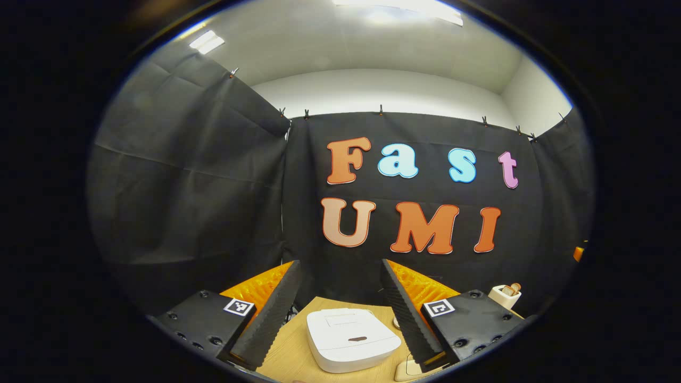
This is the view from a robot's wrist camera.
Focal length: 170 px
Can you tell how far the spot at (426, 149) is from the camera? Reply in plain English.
The depth is 32.4 inches.
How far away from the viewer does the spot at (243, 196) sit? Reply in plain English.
Its depth is about 33.3 inches.
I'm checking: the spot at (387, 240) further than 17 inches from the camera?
Yes.
